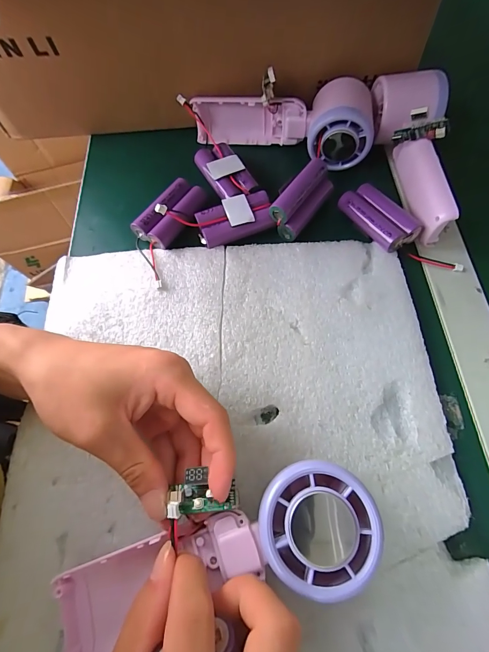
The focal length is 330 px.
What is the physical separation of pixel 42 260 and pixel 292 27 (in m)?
0.613

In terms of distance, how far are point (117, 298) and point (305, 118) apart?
232 millimetres

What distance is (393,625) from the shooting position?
0.586 feet

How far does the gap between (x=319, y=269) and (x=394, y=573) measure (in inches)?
7.93

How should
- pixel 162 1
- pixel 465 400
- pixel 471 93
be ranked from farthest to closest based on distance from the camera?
pixel 471 93 > pixel 162 1 > pixel 465 400

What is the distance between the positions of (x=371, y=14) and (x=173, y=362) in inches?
12.45

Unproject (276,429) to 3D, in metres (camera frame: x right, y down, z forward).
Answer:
(0.021, 0.069, 0.221)

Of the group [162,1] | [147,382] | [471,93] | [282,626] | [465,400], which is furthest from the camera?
[471,93]

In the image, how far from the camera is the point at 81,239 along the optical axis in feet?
0.970

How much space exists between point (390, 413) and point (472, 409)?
61 millimetres

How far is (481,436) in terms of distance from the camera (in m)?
0.227

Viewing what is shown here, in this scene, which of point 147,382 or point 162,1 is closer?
point 147,382

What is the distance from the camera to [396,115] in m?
0.301

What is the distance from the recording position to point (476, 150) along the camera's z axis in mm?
1465

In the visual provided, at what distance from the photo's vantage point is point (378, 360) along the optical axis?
0.237 metres

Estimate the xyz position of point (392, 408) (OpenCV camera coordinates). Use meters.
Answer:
(0.100, 0.056, 0.227)

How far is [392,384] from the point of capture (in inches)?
9.09

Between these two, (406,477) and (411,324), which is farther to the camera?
(411,324)

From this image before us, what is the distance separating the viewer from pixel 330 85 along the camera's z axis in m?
0.300

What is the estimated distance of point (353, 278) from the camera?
263 millimetres

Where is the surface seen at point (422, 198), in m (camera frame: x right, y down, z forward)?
(0.145, -0.104, 0.272)

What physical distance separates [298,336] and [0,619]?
23.7 cm
